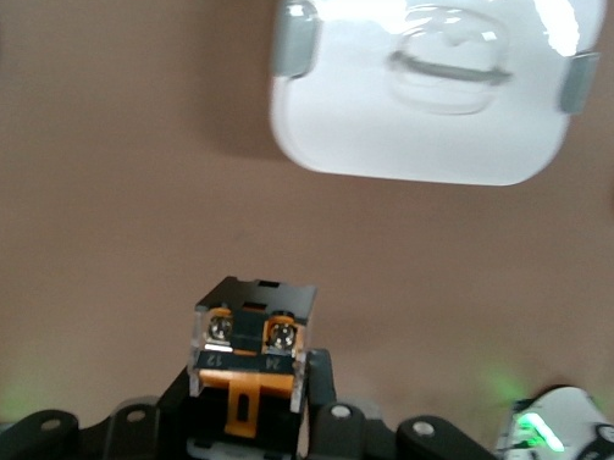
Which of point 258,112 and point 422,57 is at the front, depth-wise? Point 422,57
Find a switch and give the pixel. 253,343
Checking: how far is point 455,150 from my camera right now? Around 19.5 inches
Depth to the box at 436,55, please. Around 17.5 inches
